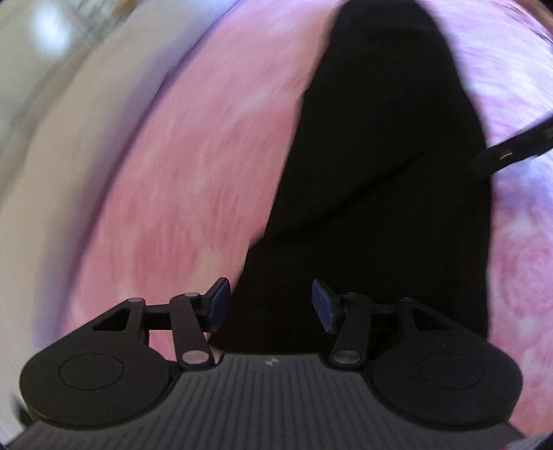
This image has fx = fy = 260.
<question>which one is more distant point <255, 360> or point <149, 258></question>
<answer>Point <149, 258></answer>
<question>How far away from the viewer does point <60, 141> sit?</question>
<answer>0.368 m</answer>
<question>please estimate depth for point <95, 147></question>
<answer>0.375 m</answer>
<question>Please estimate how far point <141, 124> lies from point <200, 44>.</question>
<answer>0.282 m</answer>
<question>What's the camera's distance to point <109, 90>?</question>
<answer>0.401 m</answer>
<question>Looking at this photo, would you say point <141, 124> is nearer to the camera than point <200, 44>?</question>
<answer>Yes</answer>
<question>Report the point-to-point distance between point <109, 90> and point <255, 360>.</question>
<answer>0.572 m</answer>
